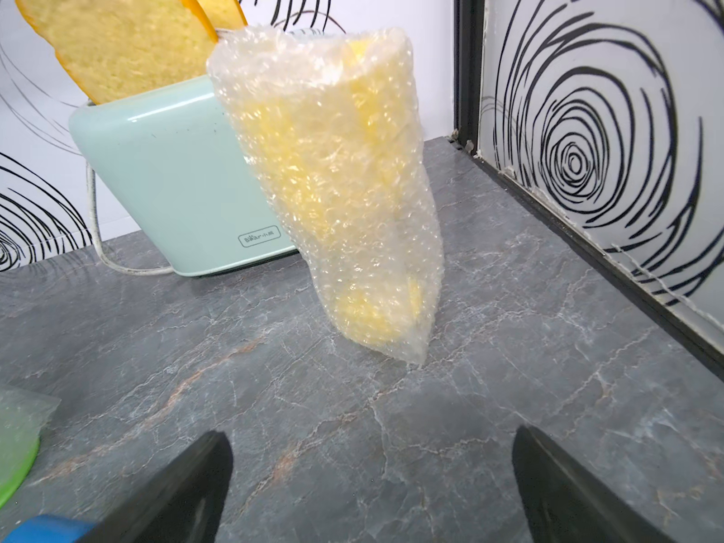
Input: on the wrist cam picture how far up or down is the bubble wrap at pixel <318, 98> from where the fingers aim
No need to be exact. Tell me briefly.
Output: 91 millimeters up.
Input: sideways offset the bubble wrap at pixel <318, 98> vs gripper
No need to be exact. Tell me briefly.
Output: 23 millimeters left, more or less.
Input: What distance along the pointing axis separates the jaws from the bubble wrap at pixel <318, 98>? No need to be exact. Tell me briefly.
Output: Something like 78 millimeters.
